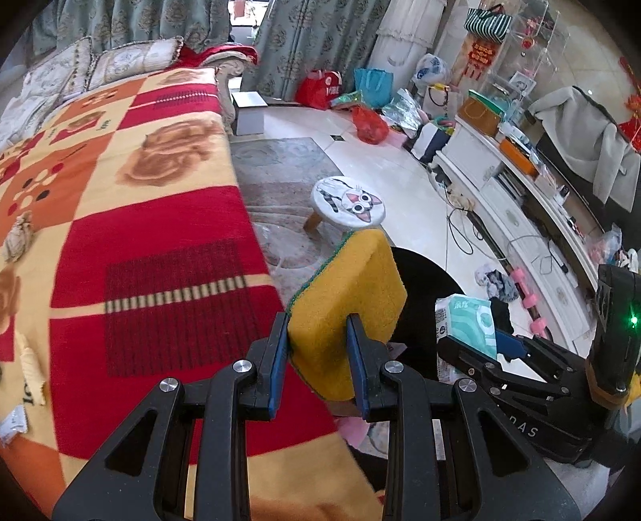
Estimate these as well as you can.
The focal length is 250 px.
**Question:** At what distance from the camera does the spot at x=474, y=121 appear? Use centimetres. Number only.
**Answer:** 108.0

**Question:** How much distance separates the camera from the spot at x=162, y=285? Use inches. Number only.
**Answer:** 7.4

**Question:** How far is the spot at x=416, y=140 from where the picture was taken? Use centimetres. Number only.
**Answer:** 159.0

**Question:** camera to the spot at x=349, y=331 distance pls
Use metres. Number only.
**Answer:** 0.106

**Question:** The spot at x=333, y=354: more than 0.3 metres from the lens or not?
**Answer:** No

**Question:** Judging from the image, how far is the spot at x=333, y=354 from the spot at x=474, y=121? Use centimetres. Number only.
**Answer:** 161.4

